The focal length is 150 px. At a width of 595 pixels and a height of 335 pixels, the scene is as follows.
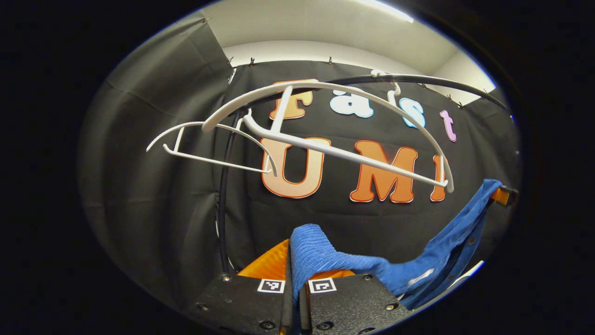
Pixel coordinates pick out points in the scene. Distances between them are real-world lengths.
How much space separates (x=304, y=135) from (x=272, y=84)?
44.1cm

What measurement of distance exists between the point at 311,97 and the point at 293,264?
79.7 centimetres

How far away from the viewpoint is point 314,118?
0.67 metres

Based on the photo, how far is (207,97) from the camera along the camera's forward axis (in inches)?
23.90

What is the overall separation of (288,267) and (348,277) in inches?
1.79

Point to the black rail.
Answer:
(441,81)

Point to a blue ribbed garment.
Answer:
(399, 274)

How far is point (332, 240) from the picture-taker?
2.008 ft

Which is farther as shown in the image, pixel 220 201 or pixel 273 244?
pixel 273 244

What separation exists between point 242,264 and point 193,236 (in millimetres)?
367

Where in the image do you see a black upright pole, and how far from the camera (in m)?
[223,204], 0.327 m

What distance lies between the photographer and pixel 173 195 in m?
0.44

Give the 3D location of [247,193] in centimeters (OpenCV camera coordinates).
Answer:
(-24.8, 13.4, 71.2)

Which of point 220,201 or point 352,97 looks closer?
point 220,201

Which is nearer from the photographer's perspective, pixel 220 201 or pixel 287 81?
pixel 220 201

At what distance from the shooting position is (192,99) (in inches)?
19.62

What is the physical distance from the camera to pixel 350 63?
0.73 meters

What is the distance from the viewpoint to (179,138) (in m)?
0.21

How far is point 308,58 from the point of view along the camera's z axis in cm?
76.1

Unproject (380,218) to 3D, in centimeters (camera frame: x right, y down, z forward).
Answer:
(39.3, 25.7, 58.0)
